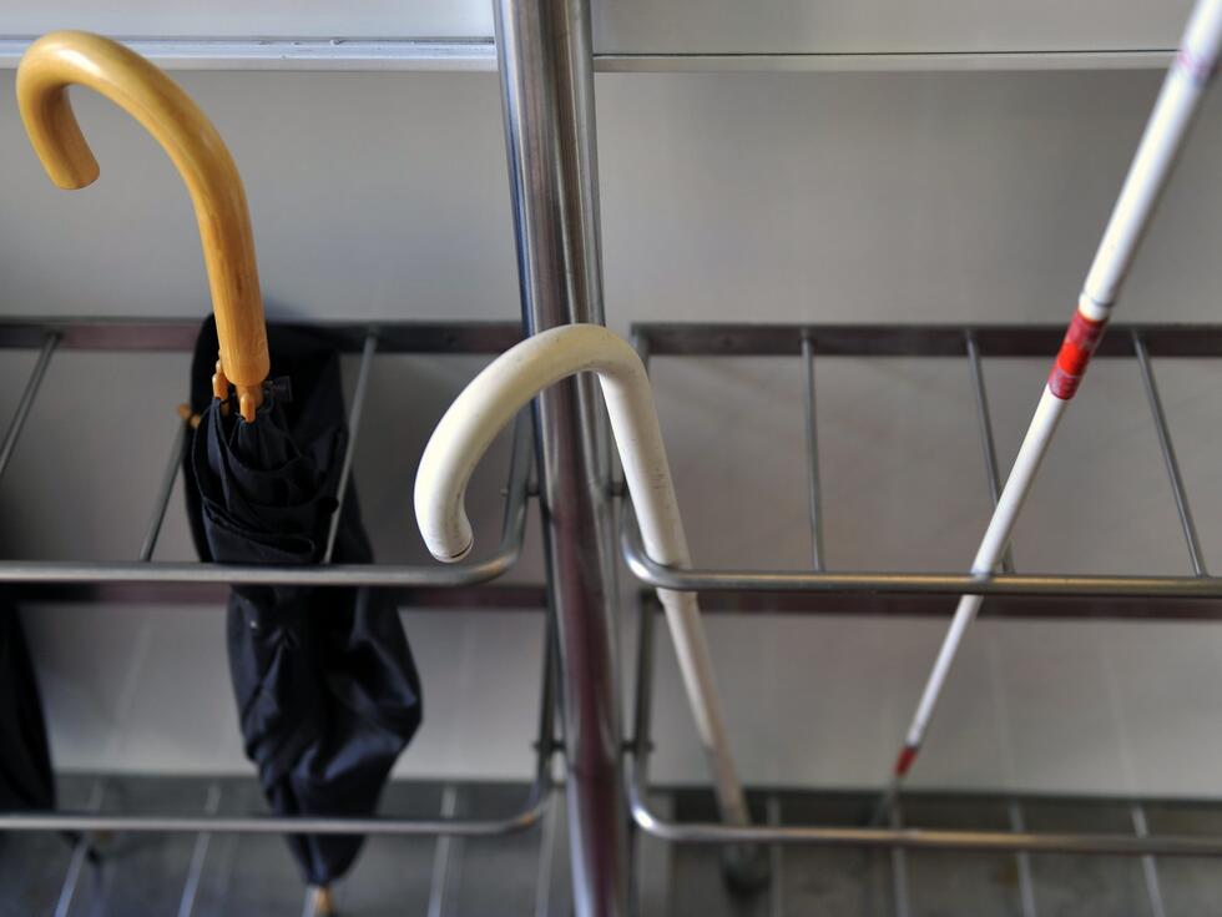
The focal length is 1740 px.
the wooden umbrella handle located at (x=185, y=155) width (real) ... 4.0 inches
